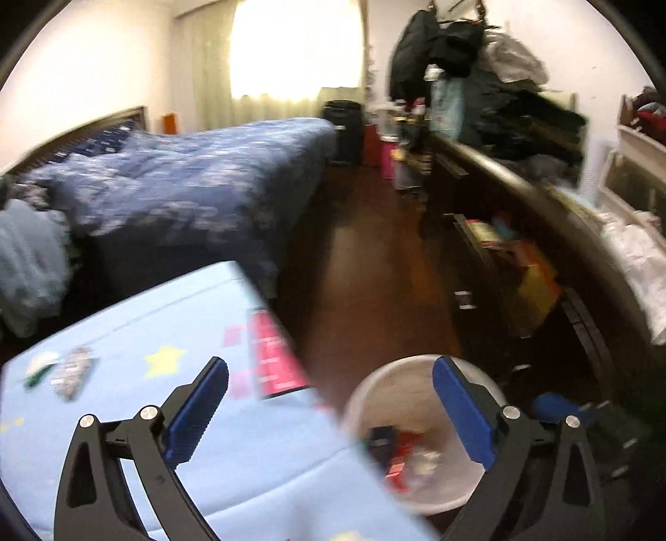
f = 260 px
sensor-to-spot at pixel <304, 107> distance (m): 2.37
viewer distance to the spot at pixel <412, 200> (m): 1.88
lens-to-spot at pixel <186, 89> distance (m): 2.14
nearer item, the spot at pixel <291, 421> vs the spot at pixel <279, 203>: spot at pixel <291, 421>
